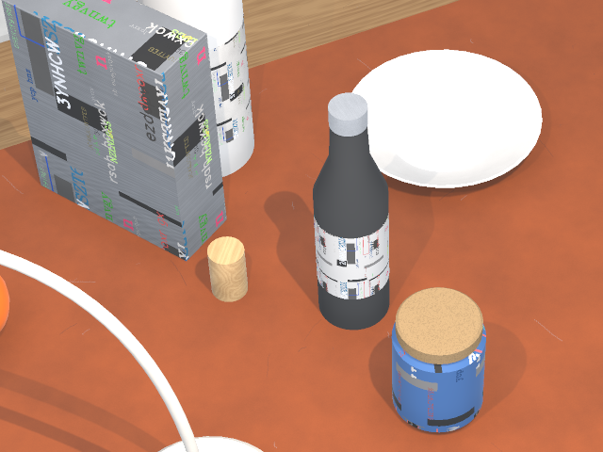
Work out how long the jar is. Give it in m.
0.12
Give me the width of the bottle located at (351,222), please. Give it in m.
0.06
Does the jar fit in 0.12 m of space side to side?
Yes
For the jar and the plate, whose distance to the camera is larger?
plate
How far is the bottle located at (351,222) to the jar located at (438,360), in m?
0.13
